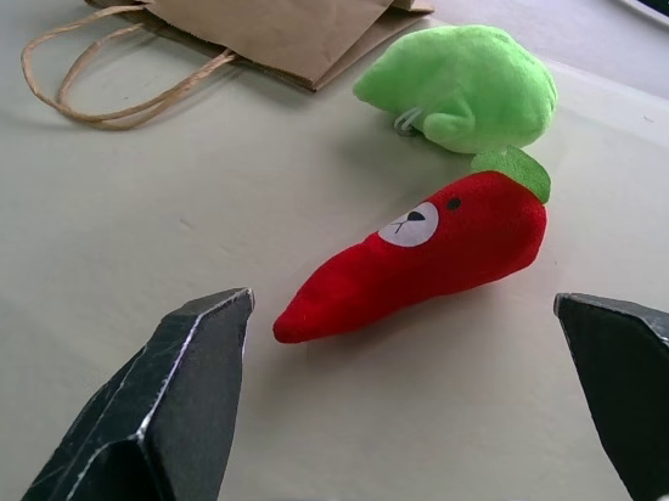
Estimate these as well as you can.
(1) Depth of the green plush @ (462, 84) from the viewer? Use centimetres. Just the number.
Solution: 21.9
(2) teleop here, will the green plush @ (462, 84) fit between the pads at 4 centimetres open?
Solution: No.
